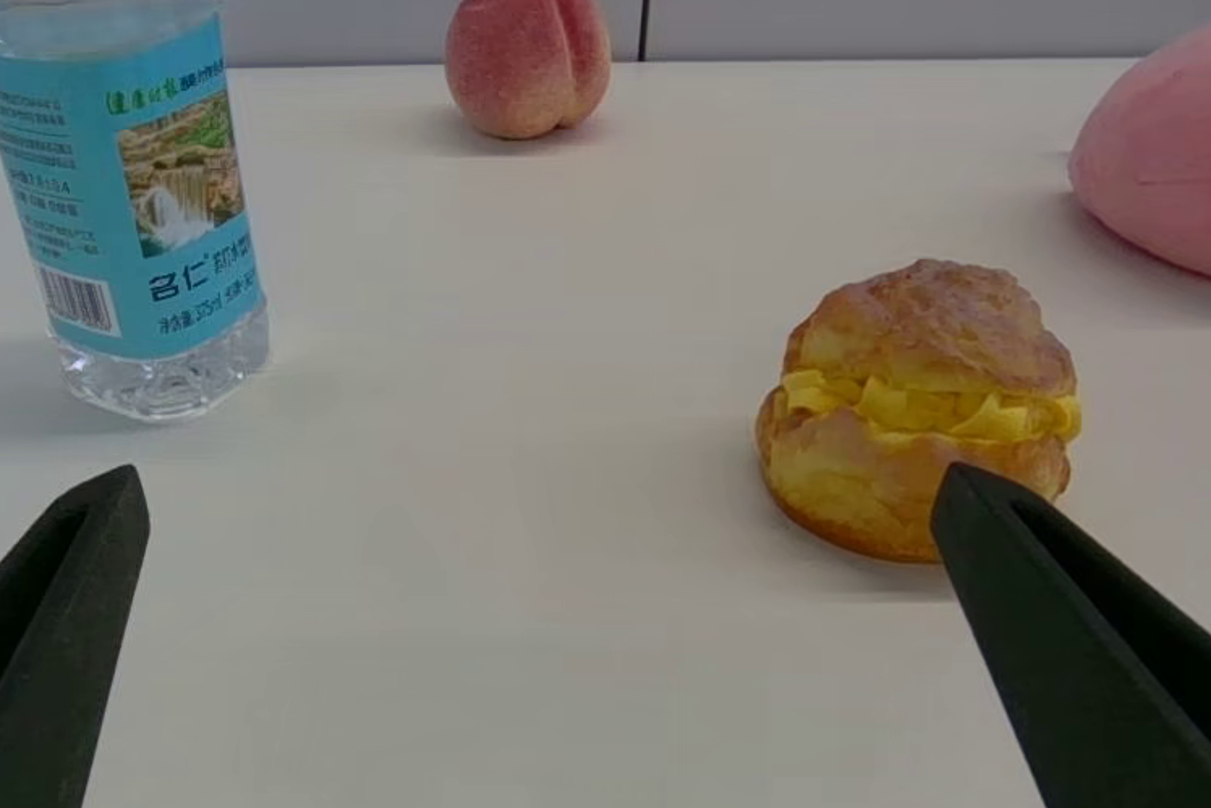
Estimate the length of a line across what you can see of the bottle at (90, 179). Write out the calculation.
True span ≈ 6.2 cm
Opposite edges: (10, 191), (237, 158)
Apparent span = √((237 − 10)² + (191 − 158)²) = 229 px
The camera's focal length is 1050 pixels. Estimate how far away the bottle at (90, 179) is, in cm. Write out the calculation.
Distance = focal length × true span / apparent span = 1050 × 6.2 / 229 = 28.4 cm
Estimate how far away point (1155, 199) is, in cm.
36.6
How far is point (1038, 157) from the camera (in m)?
0.473
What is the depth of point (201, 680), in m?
0.240
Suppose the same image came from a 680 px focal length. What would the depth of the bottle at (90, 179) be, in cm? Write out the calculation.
Distance = focal length × true span / apparent span = 680 × 6.2 / 229 = 18.4 cm
